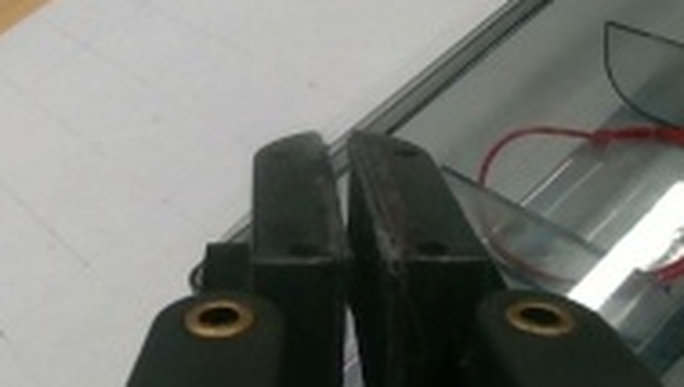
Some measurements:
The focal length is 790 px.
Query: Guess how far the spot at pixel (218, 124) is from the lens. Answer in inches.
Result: roughly 10 inches
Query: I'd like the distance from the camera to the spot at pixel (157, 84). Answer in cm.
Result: roughly 28 centimeters
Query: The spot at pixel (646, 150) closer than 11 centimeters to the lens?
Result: no
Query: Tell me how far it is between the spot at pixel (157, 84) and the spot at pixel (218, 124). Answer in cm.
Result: roughly 4 centimeters
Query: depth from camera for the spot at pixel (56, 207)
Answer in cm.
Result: roughly 24 centimeters
